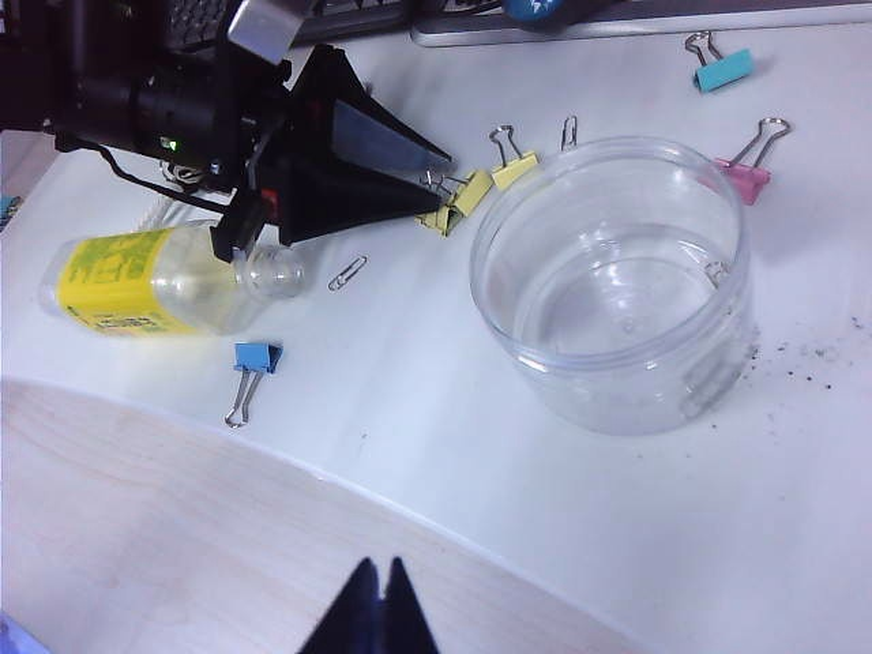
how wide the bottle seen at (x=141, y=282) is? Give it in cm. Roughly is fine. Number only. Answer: 6
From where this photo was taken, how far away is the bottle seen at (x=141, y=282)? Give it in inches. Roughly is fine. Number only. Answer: 14
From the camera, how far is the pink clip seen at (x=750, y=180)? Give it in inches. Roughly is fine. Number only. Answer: 11
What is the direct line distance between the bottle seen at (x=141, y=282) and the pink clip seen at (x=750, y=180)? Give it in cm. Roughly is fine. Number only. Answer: 32
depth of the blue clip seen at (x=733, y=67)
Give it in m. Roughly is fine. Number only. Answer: 0.31
